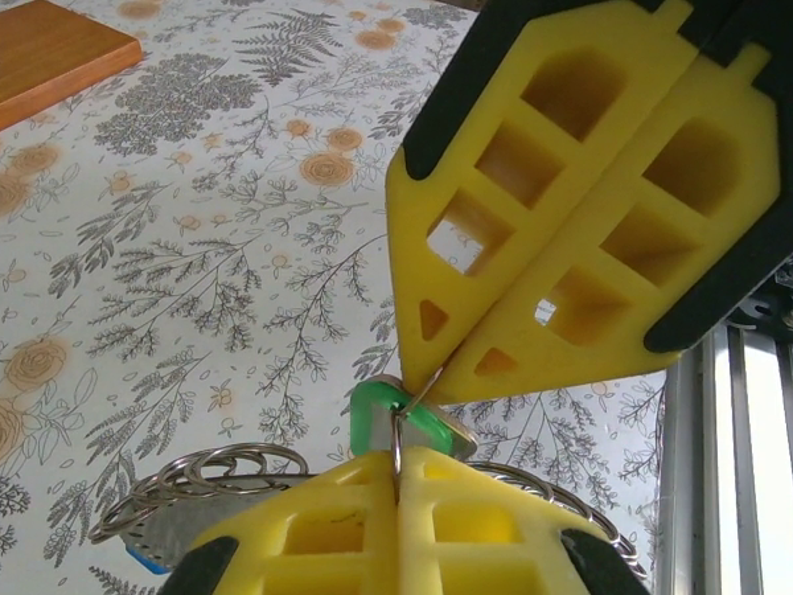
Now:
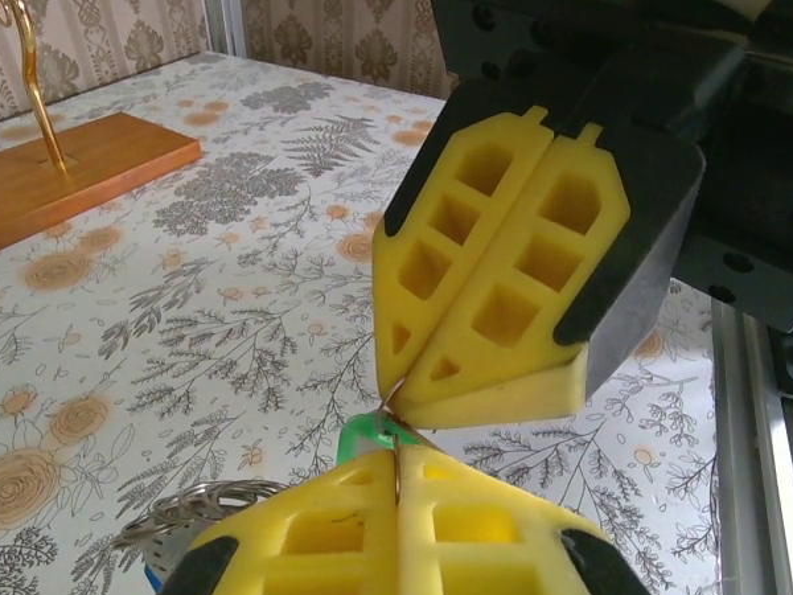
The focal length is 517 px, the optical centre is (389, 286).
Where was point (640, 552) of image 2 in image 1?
[591, 476]
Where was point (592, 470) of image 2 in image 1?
[552, 401]
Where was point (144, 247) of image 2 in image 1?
[87, 169]
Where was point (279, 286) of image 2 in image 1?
[239, 213]
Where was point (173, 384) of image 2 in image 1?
[134, 323]
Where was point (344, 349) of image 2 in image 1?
[310, 283]
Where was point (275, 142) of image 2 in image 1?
[226, 41]
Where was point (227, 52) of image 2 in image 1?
out of view
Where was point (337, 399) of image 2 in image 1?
[305, 337]
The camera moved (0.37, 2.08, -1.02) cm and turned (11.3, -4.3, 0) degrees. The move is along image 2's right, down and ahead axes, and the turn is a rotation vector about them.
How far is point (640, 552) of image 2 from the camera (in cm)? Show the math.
In image 1: (591, 476)
Lens distortion: small
Without the rotation = (591, 476) rotated by (-11.3, 4.3, 0) degrees = (661, 612)
Disparity in y = 612 - 552 = 60 px
Pixels from centre = 612 - 286 = 326 px
Depth = (focal length × move down - pixels from centre × move ahead) / disparity = (517 × 2.08 - 326 × (-1.02)) / 60 = (1075.36 - (-332.52)) / 60 = 1407.88 / 60 = 23.5 cm
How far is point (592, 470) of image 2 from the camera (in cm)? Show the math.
In image 1: (552, 401)
Lens distortion: small
Without the rotation = (552, 401) rotated by (-11.3, 4.3, 0) degrees = (609, 520)
Disparity in y = 520 - 470 = 50 px
Pixels from centre = 520 - 286 = 234 px
Depth = (focal length × move down - pixels from centre × move ahead) / disparity = (517 × 2.08 - 234 × (-1.02)) / 50 = (1075.36 - (-238.68)) / 50 = 1314.04 / 50 = 26.3 cm
